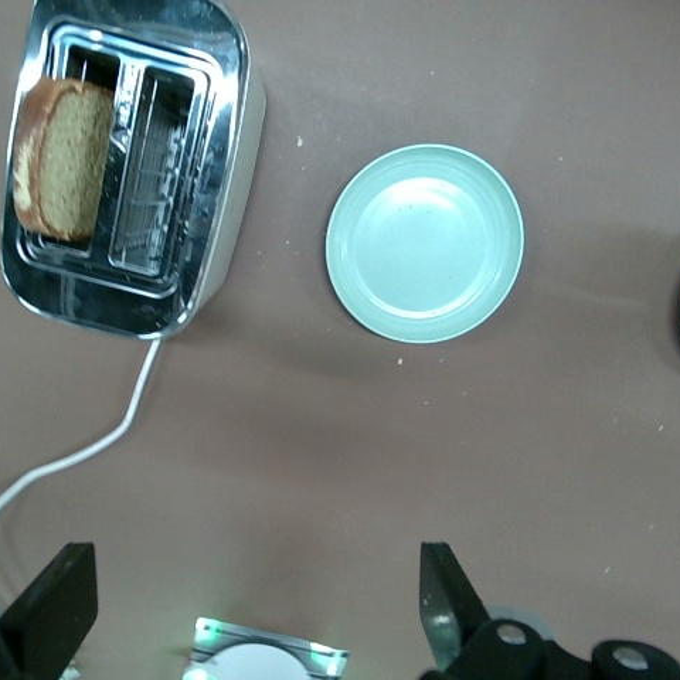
How far is the bread slice near (x=65, y=116) displaced sideways from the gripper fingers?
left: 0.136 m

On which side, left or right, of the fingers is the toaster near (x=172, y=60)?
left

In the picture from the camera on the wrist, what's the up/down difference between the toaster near (x=172, y=60) and the gripper's direction line?
up: 0.234 m

How far does the TCP still need to travel forward to reach the level of the bread slice near (x=65, y=116)?
approximately 0.201 m

